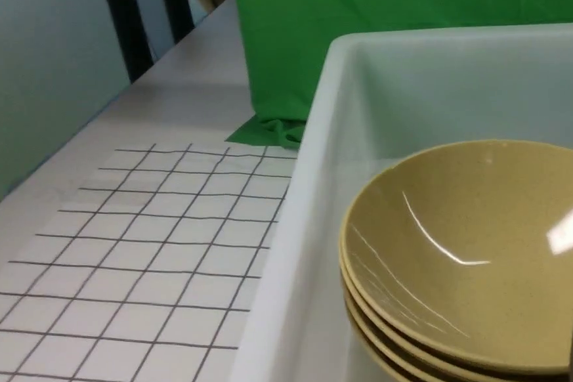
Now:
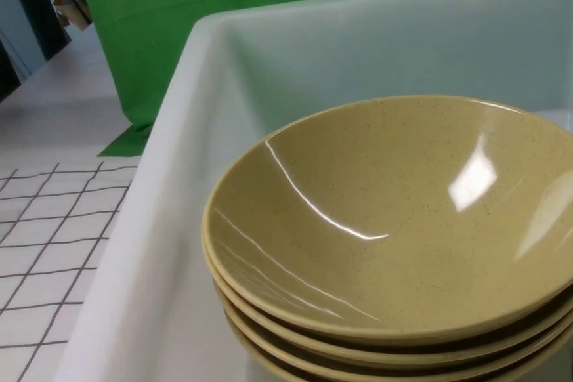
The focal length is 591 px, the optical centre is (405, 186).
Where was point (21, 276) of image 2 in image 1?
[160, 243]
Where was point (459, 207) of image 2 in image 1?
[554, 250]
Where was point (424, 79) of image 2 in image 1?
[526, 112]
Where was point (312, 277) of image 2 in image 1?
[417, 291]
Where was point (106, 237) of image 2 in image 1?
[231, 218]
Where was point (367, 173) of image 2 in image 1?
[472, 204]
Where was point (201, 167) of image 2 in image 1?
[333, 180]
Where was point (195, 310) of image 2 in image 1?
[323, 306]
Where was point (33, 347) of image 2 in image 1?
[170, 308]
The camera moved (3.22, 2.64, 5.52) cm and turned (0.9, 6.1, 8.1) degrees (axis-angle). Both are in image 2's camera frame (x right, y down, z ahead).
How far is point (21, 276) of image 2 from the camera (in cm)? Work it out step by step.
Same point in image 1: (160, 243)
Lens distortion: small
Without the rotation = (160, 243) rotated by (-0.9, -6.1, -8.1) degrees = (94, 296)
Shift in x = 94 - 21 = 73 px
Pixels from centre = 94 - 405 = -311 px
Depth = (focal length × move right - pixels from centre × move ahead) / shift = (591 × 3.22 - (-311) × 5.52) / 73 = (1903.02 - (-1716.72)) / 73 = 3619.74 / 73 = 49.6 cm
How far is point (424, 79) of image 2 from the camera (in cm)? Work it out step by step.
Same point in image 1: (526, 112)
Lens distortion: small
Without the rotation = (526, 112) rotated by (-0.9, -6.1, -8.1) degrees = (451, 111)
Shift in y = 111 - 79 = 32 px
Pixels from centre = 111 - 186 = -75 px
Depth = (focal length × move down - pixels from centre × move ahead) / shift = (591 × 2.64 - (-75) × 5.52) / 32 = (1560.24 - (-414)) / 32 = 1974.24 / 32 = 61.7 cm
